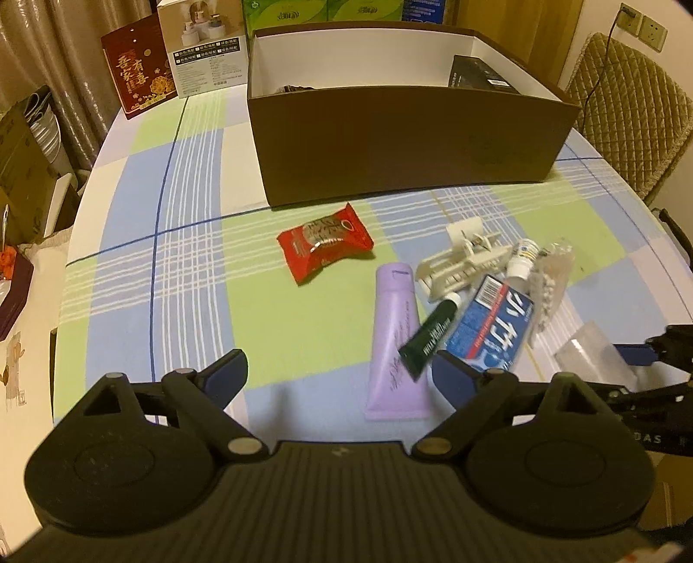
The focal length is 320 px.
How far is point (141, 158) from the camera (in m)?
0.354
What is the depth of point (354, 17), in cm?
40.7
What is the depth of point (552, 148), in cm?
28.9
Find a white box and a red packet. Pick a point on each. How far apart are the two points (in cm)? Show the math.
White box: pixel (203, 33), depth ≈ 35.9 cm
Red packet: pixel (318, 243), depth ≈ 25.1 cm
Difference in the image plane ≈ 39.7 cm
Depth difference = 35.9 - 25.1 = 10.8 cm
Straight-line distance = √(difference in the image plane² + depth difference²) = √(39.7² + 10.8²) = 41.1 cm
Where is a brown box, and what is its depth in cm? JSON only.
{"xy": [381, 122], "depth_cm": 24.0}
